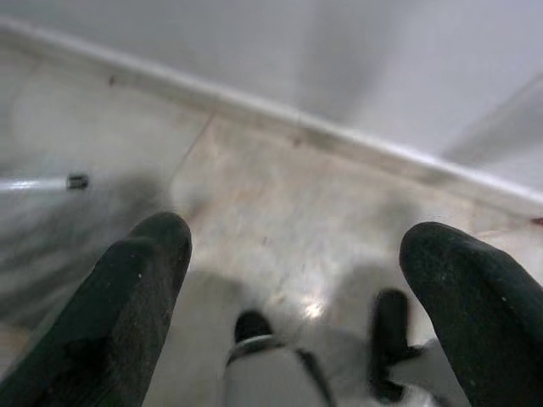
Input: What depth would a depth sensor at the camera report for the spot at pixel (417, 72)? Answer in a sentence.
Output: The estimated depth of the spot at pixel (417, 72) from the camera is 412 millimeters.
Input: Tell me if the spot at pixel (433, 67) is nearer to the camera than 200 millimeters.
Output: no
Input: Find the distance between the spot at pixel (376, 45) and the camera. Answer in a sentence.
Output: The range from the camera to the spot at pixel (376, 45) is 391 millimeters.
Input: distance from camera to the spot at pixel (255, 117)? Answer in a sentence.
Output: The spot at pixel (255, 117) is at a depth of 662 millimeters.
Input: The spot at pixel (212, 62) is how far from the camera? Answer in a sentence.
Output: The camera sees the spot at pixel (212, 62) at a depth of 543 millimeters.
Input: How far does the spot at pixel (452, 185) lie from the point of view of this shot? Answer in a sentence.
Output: The estimated depth of the spot at pixel (452, 185) from the camera is 664 millimeters.
